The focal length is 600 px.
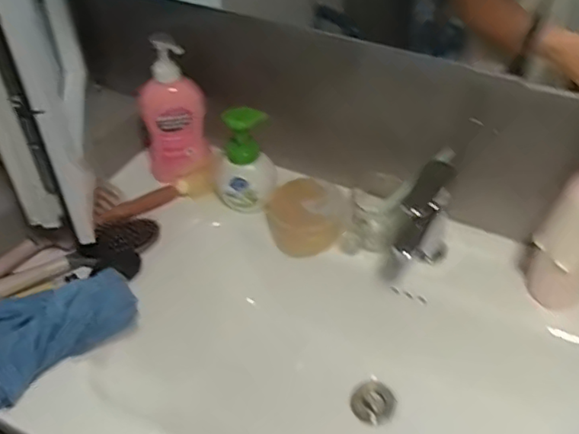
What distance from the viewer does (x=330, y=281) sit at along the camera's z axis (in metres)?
0.863

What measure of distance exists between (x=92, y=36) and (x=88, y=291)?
0.354 meters

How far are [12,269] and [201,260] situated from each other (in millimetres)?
238

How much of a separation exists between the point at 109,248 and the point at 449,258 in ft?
1.516

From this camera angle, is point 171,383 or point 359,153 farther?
point 359,153

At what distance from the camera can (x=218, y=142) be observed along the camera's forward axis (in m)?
0.930

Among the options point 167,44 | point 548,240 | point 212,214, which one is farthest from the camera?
point 212,214

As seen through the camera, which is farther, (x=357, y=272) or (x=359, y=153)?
(x=359, y=153)

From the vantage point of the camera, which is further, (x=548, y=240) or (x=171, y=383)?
(x=171, y=383)

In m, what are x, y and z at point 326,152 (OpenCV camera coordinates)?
(0.065, -0.111, 1.034)

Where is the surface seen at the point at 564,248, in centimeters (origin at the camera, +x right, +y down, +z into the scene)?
(31.6, 3.6, 67.1)

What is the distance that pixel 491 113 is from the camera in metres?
0.813

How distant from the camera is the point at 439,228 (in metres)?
0.817

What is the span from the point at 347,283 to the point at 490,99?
32.5 centimetres

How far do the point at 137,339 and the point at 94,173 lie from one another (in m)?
0.253

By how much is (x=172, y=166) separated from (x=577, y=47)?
0.649 meters

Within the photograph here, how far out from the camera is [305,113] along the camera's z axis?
940 millimetres

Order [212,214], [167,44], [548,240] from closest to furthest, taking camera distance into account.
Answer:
[548,240]
[167,44]
[212,214]

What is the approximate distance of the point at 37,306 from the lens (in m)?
0.714

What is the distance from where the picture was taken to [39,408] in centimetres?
95.7

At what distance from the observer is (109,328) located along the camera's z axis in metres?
0.735

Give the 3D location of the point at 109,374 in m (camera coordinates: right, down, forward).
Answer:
(-0.222, 0.195, 0.781)

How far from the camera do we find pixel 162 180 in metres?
0.940
